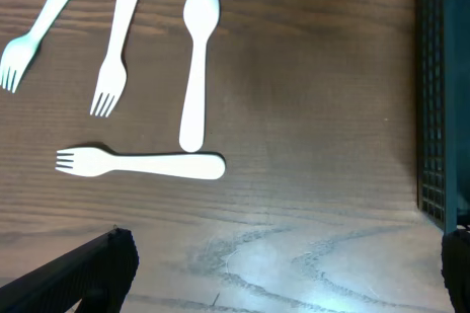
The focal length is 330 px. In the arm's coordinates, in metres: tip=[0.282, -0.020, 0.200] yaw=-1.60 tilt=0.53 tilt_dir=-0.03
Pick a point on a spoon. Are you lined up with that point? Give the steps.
Spoon: at (202, 10)
Spot straight below the gripper: (281, 184)
Gap right in the image ≈ -0.078 m
Gap up in the image ≈ 0.164 m
Image right, in the arm's axes = (cos(yaw), sin(yaw)) = (cos(-1.60), sin(-1.60)) = (-0.029, -1.000)
Image up, in the arm's axes = (-sin(yaw), cos(yaw)) = (1.000, -0.029)
Move = gap right · image right + gap up · image up = -0.078 · (-0.029, -1.000) + 0.164 · (1.000, -0.029) = (0.166, 0.073) m
Target = tip + move = (0.282, -0.020) + (0.166, 0.073) = (0.448, 0.053) m
Length of the move = √(0.166² + 0.073²) = 0.181 m
Lined up (within 0.02 m)? 0.181 ≥ 0.02, so no
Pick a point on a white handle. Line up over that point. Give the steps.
White handle: at (53, 3)
Spot straight below the gripper: (281, 184)
Gap right in the image ≈ -0.222 m
Gap up in the image ≈ 0.171 m
Image right, in the arm's axes = (cos(yaw), sin(yaw)) = (cos(-1.60), sin(-1.60)) = (-0.029, -1.000)
Image up, in the arm's axes = (-sin(yaw), cos(yaw)) = (1.000, -0.029)
Move = gap right · image right + gap up · image up = -0.222 · (-0.029, -1.000) + 0.171 · (1.000, -0.029) = (0.177, 0.217) m
Target = tip + move = (0.282, -0.020) + (0.177, 0.217) = (0.459, 0.197) m
Length of the move = √(0.177² + 0.217²) = 0.280 m
Already lined up (within 0.02 m)? 0.280 ≥ 0.02, so no
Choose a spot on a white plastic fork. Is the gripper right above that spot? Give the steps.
White plastic fork: at (82, 161)
Spot straight below the gripper: (281, 184)
Gap right in the image ≈ -0.187 m
Gap up in the image ≈ 0.020 m
Image right, in the arm's axes = (cos(yaw), sin(yaw)) = (cos(-1.60), sin(-1.60)) = (-0.029, -1.000)
Image up, in the arm's axes = (-sin(yaw), cos(yaw)) = (1.000, -0.029)
Move = gap right · image right + gap up · image up = -0.187 · (-0.029, -1.000) + 0.020 · (1.000, -0.029) = (0.025, 0.186) m
Target = tip + move = (0.282, -0.020) + (0.025, 0.186) = (0.307, 0.166) m
Length of the move = √(0.025² + 0.186²) = 0.188 m
Lined up (within 0.02 m)? 0.188 ≥ 0.02, so no
